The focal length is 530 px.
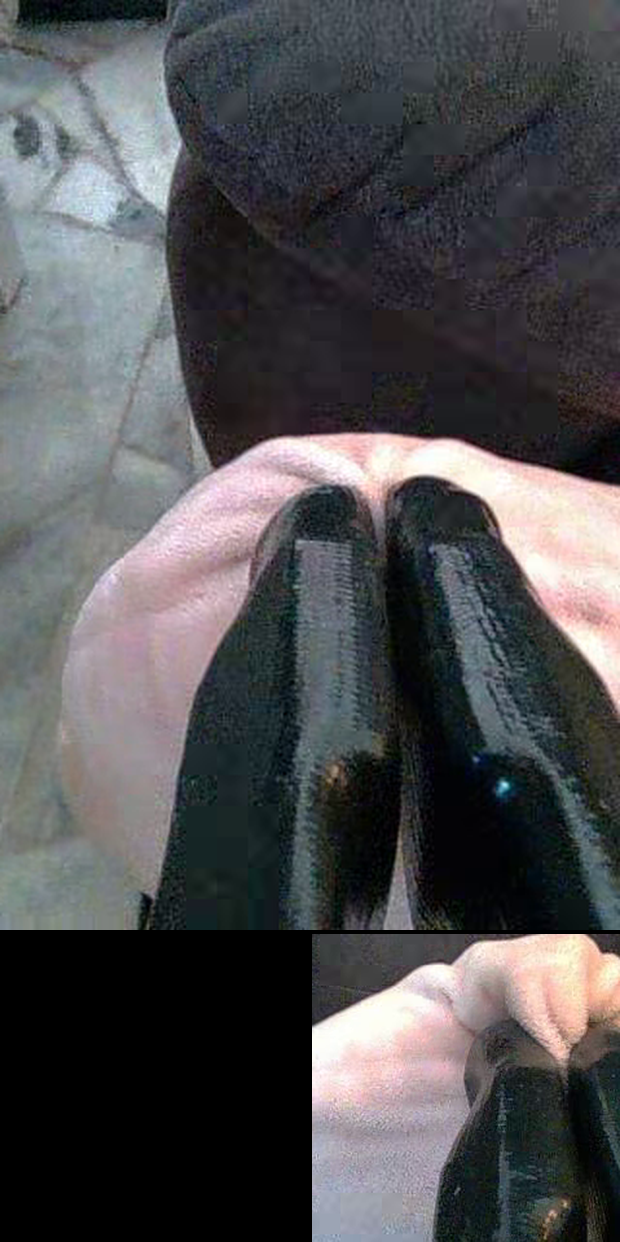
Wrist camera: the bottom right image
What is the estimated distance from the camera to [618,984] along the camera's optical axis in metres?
0.101

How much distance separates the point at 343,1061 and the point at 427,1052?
1.9 cm

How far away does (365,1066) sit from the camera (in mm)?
119

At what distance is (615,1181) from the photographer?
0.197 ft

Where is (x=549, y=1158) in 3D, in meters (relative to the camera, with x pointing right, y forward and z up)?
(0.010, 0.060, -0.008)

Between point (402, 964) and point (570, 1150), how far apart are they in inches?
12.44

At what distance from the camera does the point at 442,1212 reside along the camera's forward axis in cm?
6.2

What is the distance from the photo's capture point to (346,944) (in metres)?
0.369

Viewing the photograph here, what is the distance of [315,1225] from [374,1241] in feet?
0.050

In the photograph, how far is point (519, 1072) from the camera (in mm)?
72

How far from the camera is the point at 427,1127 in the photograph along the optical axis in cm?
11.7

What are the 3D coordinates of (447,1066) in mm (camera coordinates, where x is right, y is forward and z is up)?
(-4, 116, 5)

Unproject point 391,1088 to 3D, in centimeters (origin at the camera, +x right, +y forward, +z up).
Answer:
(-1.6, 11.7, 0.0)

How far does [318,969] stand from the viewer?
0.371m

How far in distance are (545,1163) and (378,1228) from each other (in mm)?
71

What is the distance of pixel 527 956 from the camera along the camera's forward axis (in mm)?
95
